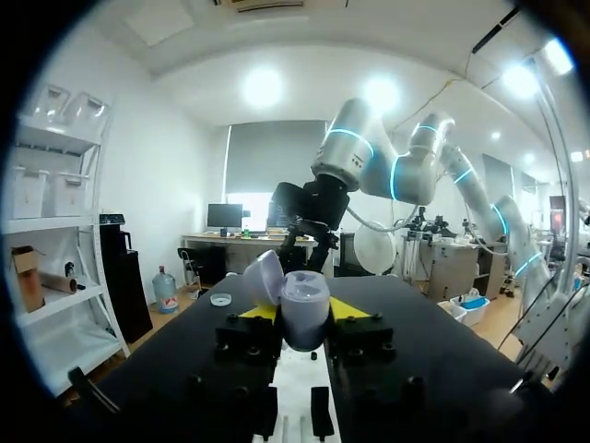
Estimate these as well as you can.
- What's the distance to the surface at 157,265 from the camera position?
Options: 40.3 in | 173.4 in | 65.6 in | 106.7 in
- 65.6 in
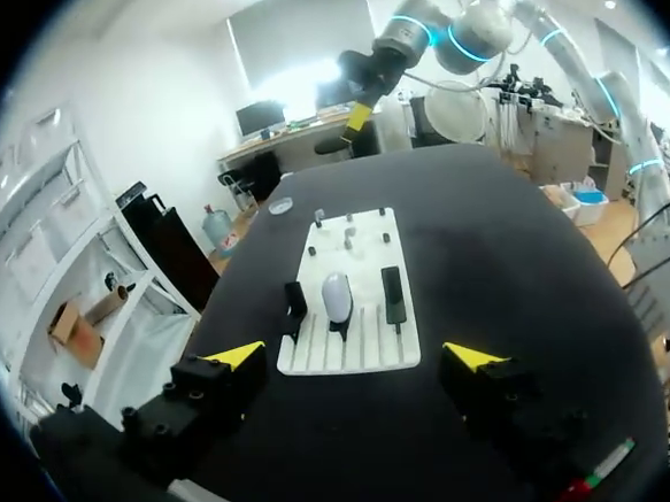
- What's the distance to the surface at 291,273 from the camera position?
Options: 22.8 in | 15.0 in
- 15.0 in
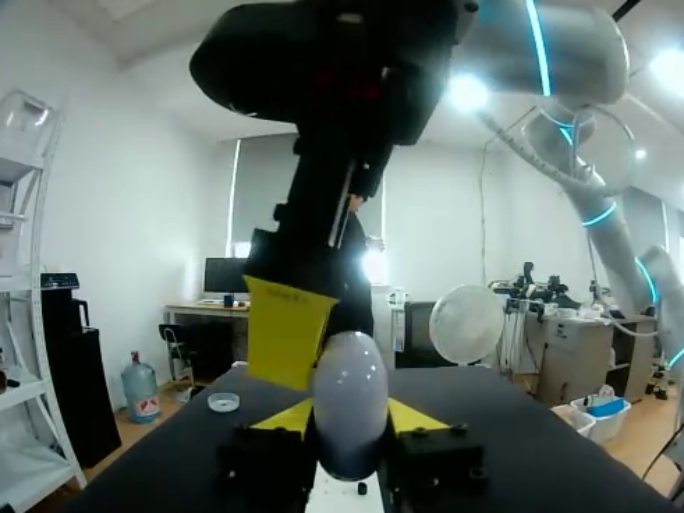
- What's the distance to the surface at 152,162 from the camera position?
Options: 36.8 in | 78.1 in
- 78.1 in
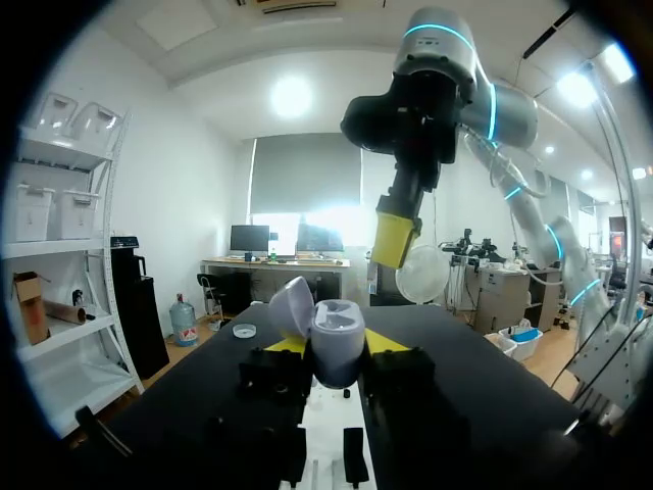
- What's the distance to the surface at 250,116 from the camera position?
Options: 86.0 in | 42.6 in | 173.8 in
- 86.0 in
